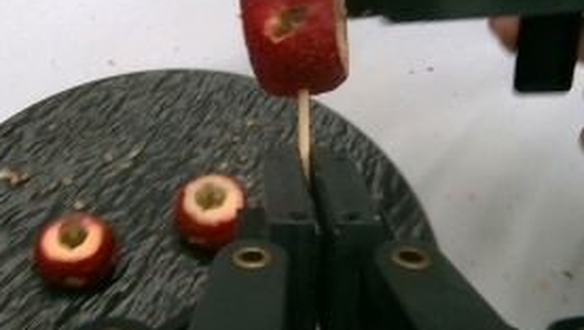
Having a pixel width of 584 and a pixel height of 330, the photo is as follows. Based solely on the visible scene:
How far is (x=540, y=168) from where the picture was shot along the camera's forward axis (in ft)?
0.886

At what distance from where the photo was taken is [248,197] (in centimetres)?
21.3

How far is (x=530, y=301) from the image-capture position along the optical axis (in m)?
0.212

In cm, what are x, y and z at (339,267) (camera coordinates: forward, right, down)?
(7.7, 0.8, 1.7)

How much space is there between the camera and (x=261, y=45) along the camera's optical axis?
0.090 m

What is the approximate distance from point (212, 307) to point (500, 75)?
12.43 inches

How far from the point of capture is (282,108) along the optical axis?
0.791ft

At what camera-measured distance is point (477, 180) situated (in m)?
0.256

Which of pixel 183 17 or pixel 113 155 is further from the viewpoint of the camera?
pixel 183 17

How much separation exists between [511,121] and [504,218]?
0.080 m

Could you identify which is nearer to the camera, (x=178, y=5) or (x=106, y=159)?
(x=106, y=159)

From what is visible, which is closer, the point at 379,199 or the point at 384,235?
the point at 384,235

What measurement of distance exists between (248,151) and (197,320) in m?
0.172

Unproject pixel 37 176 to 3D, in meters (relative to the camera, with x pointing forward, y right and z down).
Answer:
(0.195, -0.113, 0.005)

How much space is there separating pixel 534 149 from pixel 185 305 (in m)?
0.220

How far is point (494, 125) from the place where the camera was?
0.288m

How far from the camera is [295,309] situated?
0.079 metres

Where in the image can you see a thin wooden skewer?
[301, 121]
